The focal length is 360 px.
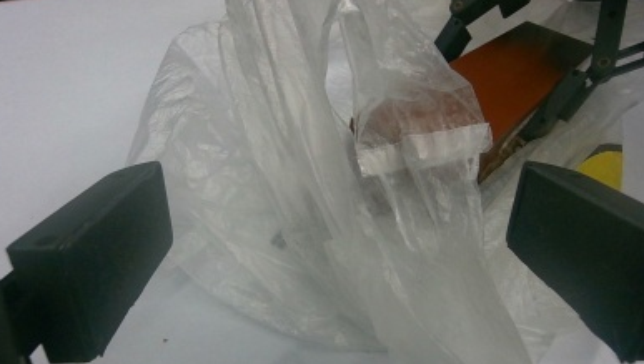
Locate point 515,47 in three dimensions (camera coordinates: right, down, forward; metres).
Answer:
(0.114, -0.079, 0.215)

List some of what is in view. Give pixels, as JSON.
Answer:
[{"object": "bag", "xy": [312, 178]}]

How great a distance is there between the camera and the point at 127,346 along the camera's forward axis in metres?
0.130

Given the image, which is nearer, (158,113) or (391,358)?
(391,358)

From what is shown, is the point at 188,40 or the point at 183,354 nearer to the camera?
the point at 183,354

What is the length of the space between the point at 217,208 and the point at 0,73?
0.197m

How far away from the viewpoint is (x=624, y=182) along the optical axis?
22.7 centimetres

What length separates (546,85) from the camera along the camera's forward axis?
0.189m

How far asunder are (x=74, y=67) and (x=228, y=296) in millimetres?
219

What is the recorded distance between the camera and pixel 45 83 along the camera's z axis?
237mm

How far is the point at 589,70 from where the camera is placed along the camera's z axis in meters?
0.183

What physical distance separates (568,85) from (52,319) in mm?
224

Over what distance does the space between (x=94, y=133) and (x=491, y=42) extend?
0.240m

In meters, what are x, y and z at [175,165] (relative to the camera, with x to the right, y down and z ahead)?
(-0.073, -0.008, 0.178)

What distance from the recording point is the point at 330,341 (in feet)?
0.459

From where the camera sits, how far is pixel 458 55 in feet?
0.752

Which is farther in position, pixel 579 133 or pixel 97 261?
pixel 579 133

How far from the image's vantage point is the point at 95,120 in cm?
21.6
